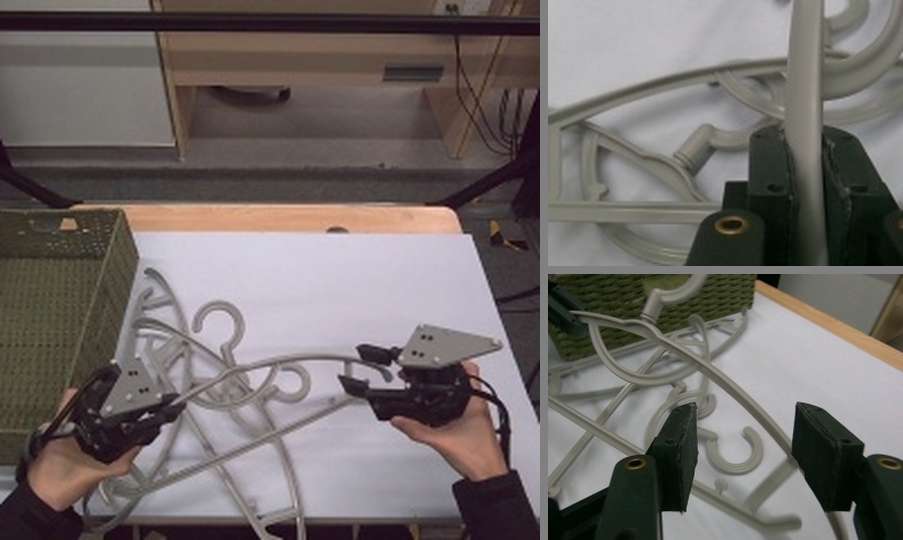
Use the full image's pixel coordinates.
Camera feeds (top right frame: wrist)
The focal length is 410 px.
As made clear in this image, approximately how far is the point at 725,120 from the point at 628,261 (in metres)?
0.094

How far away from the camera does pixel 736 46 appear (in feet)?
0.886

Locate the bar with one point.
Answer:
(809,223)

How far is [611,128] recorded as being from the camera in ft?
0.850

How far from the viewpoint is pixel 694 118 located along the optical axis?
9.83 inches

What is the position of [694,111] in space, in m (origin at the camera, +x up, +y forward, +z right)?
(0.013, 0.252, -0.018)

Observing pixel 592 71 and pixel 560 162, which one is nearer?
pixel 560 162

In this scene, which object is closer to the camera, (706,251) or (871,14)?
(706,251)

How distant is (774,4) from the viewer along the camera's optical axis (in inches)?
11.06

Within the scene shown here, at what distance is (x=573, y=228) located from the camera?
23.2 centimetres

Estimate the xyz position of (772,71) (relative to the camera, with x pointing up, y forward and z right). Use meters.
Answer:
(0.037, 0.247, 0.029)

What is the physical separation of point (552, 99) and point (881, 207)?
0.823 feet

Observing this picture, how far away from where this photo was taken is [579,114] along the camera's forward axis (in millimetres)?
242

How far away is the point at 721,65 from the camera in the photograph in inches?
9.70

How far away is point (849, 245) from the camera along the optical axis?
0.074 m

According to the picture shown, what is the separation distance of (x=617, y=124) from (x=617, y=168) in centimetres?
3.0

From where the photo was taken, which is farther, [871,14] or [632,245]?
[871,14]

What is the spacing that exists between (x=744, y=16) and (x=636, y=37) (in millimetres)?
77
